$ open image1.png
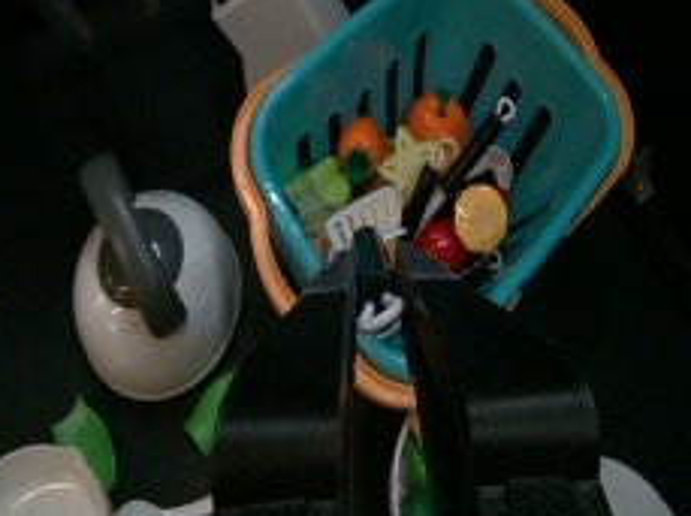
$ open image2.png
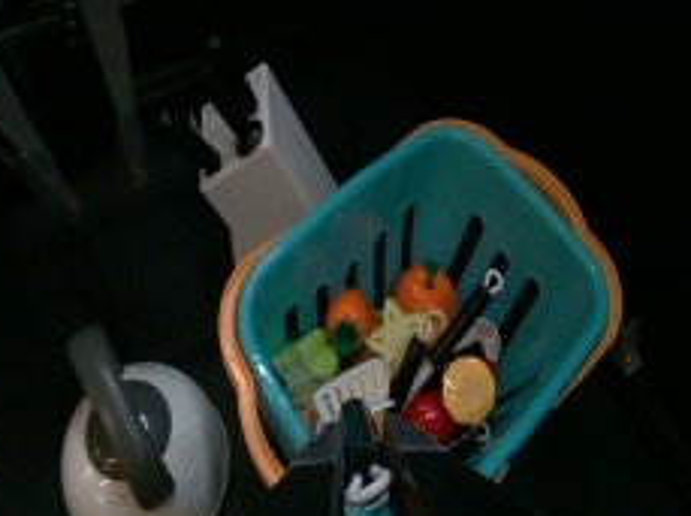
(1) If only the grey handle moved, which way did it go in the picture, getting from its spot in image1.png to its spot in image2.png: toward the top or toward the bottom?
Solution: Toward the bottom.
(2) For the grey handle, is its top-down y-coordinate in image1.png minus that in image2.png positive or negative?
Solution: Negative.
